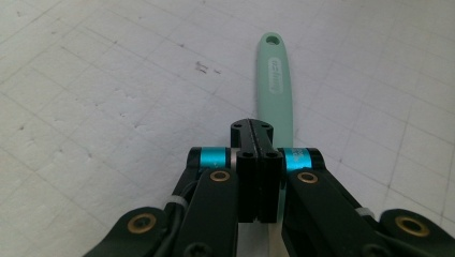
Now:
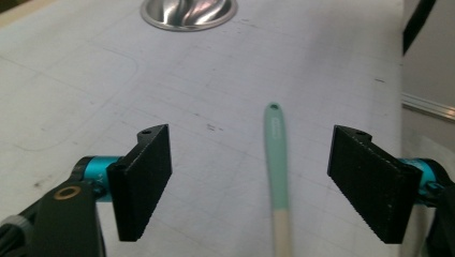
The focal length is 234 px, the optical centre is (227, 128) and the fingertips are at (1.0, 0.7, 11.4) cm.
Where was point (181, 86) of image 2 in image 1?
[164, 1]
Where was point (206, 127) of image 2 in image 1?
[194, 67]
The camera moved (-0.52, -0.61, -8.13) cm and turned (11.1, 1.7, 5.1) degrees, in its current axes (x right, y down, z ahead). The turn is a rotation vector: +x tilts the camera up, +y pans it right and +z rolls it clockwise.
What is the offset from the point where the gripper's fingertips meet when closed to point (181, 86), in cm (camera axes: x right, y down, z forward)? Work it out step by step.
Same point in image 1: (164, 1)
Lens distortion: small
Corrected for the turn = (164, 1) rotated by (-11.1, -1.7, -5.1) degrees = (153, 60)
Disparity in x = 153 − 181 = -28 px
Pixels from centre = 153 − 227 = -74 px
Depth = (focal length × move right − pixels from centre × move ahead) / disparity = (234 × (-0.52) − (-74) × (-8.13)) / (-28) = (-121.68 − 601.62) / (-28) = -723.3 / (-28) = 25.8 cm
Right of the camera = (x − centre x) × depth / focal length = (181 − 227) × 25.8 / 234 = -5.1 cm
Down from the camera = (y − centre y) × depth / focal length = (86 − 128) × 25.8 / 234 = -4.6 cm
Offset = (right, down, depth) − fingertips = (-5.1, -4.6, 25.8) − (1.0, 0.7, 11.4) = (-6.1, -5.3, 14.4) cm
Between the fingers? no
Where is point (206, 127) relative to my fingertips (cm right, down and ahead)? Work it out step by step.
Same point in image 1: (194, 67)
Lens distortion: small
Corrected for the turn = (194, 67) rotated by (-11.1, -1.7, -5.1) degrees = (185, 117)
Disparity in x = 185 − 206 = -21 px
Pixels from centre = 185 − 227 = -42 px
Depth = (focal length × move right − pixels from centre × move ahead) / disparity = (234 × (-0.52) − (-42) × (-8.13)) / (-21) = (-121.68 − 341.46) / (-21) = -463.14 / (-21) = 22.1 cm
Right of the camera = (x − centre x) × depth / focal length = (206 − 227) × 22.1 / 234 = -2.0 cm
Down from the camera = (y − centre y) × depth / focal length = (127 − 128) × 22.1 / 234 = -0.1 cm
Offset = (right, down, depth) − fingertips = (-2.0, -0.1, 22.1) − (1.0, 0.7, 11.4) = (-3.0, -0.8, 10.7) cm
Between the fingers? no
